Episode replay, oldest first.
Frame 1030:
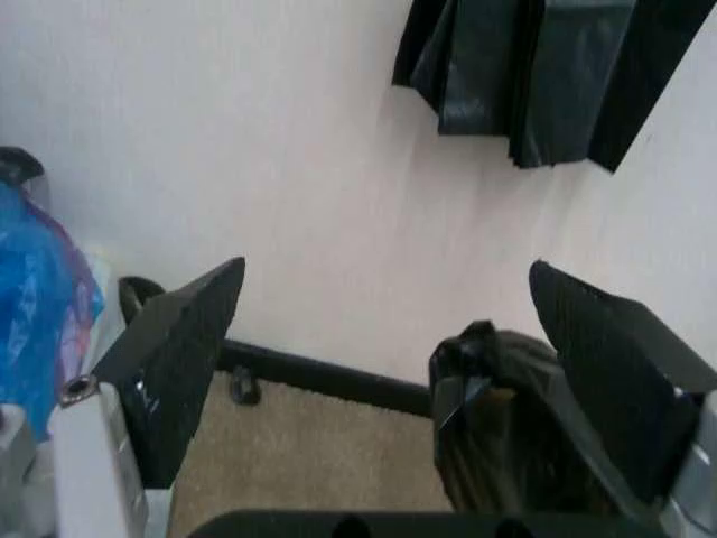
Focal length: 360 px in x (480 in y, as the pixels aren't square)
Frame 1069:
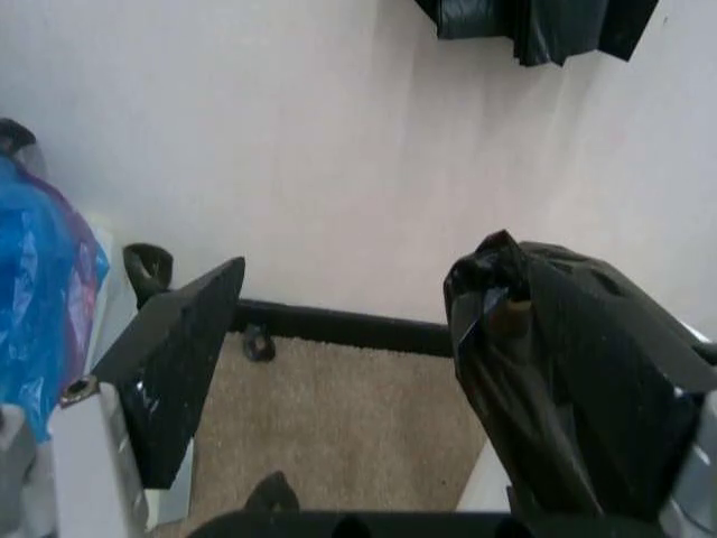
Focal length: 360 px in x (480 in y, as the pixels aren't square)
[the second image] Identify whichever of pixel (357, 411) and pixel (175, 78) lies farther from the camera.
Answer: Pixel (357, 411)
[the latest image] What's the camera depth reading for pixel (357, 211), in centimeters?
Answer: About 51.1 cm
